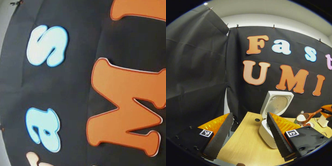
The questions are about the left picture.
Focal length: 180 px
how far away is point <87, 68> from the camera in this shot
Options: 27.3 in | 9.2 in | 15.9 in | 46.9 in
27.3 in
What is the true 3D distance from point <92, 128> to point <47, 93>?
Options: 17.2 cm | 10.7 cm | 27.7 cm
27.7 cm
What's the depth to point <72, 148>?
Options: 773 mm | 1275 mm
773 mm
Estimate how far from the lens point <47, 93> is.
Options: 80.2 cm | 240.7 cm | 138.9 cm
80.2 cm
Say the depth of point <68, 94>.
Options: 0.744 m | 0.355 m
0.744 m
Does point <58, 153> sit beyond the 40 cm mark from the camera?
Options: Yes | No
Yes
